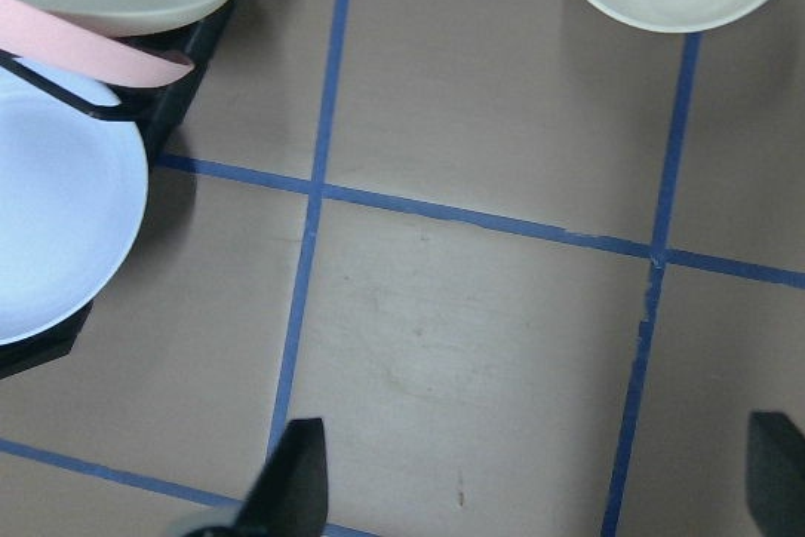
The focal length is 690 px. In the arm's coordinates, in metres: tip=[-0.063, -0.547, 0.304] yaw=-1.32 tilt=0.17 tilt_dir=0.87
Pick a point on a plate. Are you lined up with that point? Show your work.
Plate: pixel (74, 169)
Where the gripper would land: (545, 276)
Offset right in the picture ≈ -0.331 m
Offset up in the picture ≈ 0.083 m
Picture right, in the arm's axes = (cos(yaw), sin(yaw)) = (cos(-1.32), sin(-1.32)) = (0.248, -0.969)
Picture up, in the arm's axes = (-sin(yaw), cos(yaw)) = (0.969, 0.248)
Move = offset right × picture right + offset up × picture up = -0.331 × (0.248, -0.969) + 0.083 × (0.969, 0.248) = (-0.002, 0.341) m
New position = tip + move = (-0.063, -0.547) + (-0.002, 0.341) = (-0.065, -0.206) m
Distance to move = √((-0.002)² + 0.341²) = 0.341 m
Lined up (within 0.02 m)? 0.341 ≥ 0.02, so no
